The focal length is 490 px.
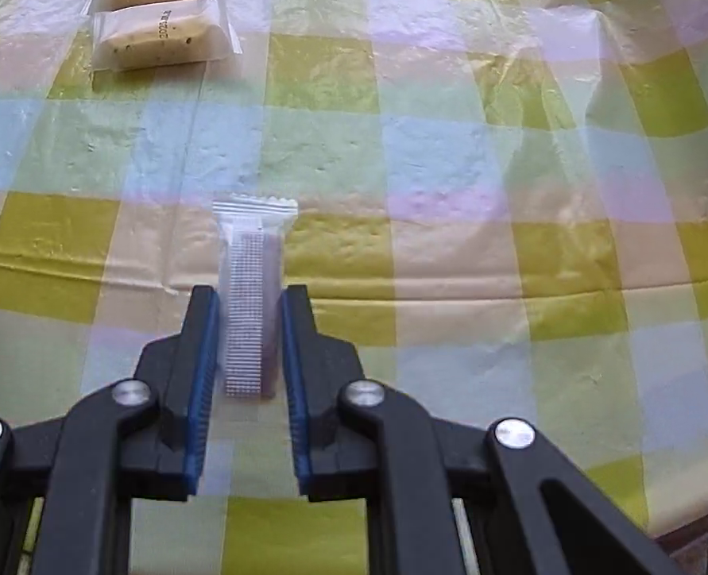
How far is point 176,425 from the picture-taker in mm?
78

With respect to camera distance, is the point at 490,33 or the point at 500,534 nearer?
the point at 500,534

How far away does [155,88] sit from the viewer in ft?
0.68

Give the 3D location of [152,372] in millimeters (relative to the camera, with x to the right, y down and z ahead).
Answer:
(-38, 18, 89)

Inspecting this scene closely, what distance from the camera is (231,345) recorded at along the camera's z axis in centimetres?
11.6

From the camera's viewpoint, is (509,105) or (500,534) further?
(509,105)

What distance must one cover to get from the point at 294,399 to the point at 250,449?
83mm

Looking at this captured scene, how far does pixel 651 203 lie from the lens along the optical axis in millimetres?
230

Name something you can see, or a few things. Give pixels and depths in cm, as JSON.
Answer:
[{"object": "slim white snack stick", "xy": [249, 246], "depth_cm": 12.5}]

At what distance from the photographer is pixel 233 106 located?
0.21 m

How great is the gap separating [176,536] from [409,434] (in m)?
0.11

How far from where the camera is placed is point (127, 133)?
0.20 metres

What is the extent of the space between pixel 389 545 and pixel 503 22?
0.30m

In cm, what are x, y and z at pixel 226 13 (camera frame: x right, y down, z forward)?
(-6.8, -15.2, 23.4)

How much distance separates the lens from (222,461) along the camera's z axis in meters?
0.15

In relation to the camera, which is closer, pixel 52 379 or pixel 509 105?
pixel 52 379

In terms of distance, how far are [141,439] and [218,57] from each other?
204mm

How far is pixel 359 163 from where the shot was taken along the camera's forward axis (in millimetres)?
209
